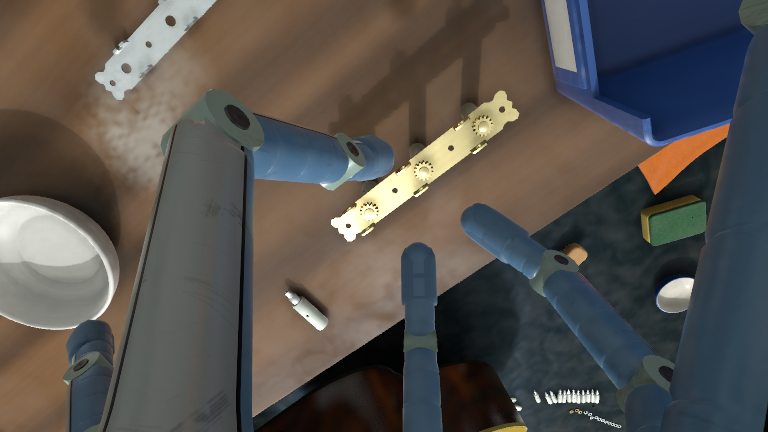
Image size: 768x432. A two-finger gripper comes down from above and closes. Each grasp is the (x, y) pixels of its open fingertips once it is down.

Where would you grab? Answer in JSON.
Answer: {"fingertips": [[393, 129], [436, 183]]}

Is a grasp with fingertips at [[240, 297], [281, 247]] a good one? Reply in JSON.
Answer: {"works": false, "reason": "misses"}

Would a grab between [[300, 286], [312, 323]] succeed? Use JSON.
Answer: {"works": false, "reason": "slips"}

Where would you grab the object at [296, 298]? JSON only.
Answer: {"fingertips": [[290, 317], [323, 292]]}

